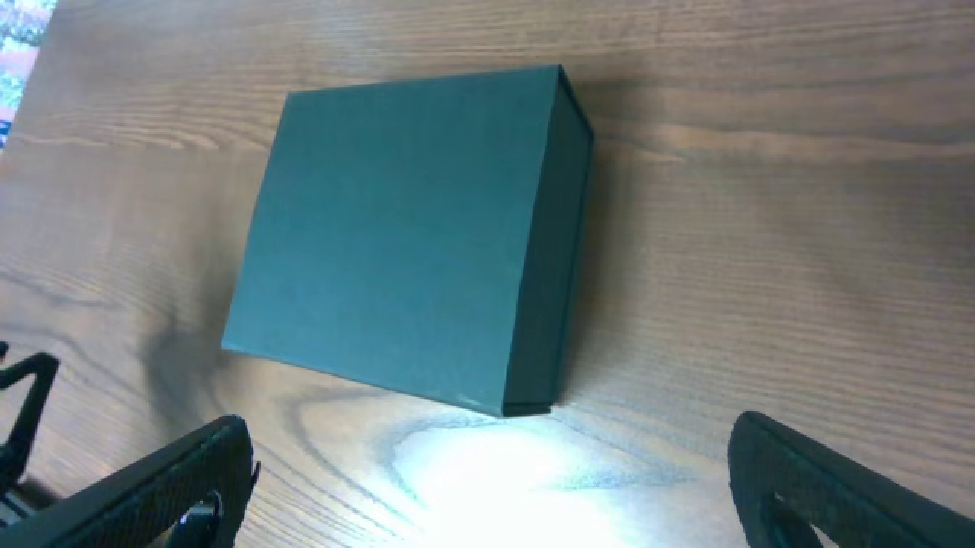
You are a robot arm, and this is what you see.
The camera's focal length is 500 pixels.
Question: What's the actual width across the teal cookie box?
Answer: 0.213 m

